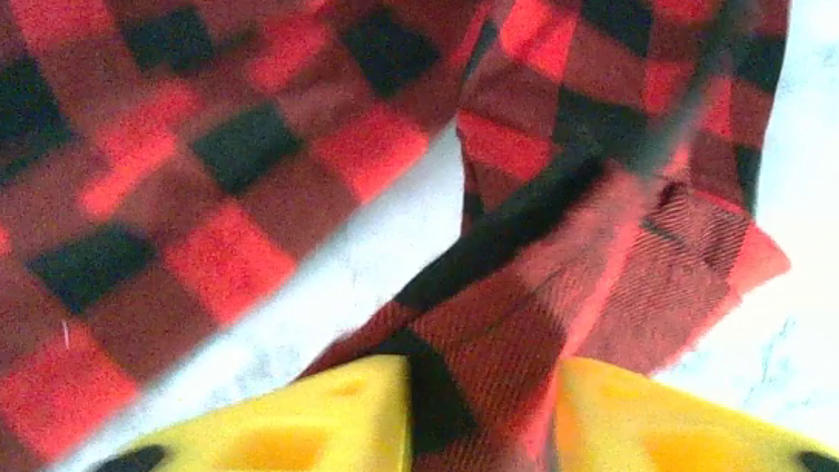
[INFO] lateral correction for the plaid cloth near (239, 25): Left
